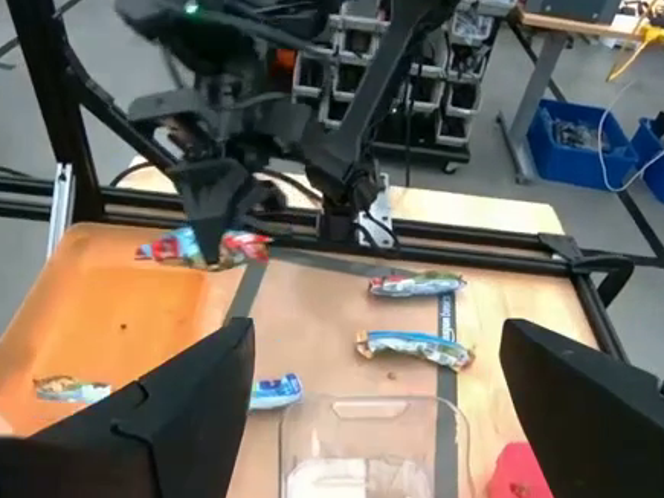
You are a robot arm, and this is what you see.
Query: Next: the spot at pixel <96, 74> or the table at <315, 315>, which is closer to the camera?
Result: The table at <315, 315>.
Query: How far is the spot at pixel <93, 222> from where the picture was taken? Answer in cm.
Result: 70.1 centimetres.
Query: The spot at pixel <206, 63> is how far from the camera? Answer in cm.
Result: 39.0 centimetres.
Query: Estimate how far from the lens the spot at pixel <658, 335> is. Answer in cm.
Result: 177.7 centimetres.
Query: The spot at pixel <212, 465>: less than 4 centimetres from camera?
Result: Nope.
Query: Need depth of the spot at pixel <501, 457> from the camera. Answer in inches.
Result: 18.6 inches.
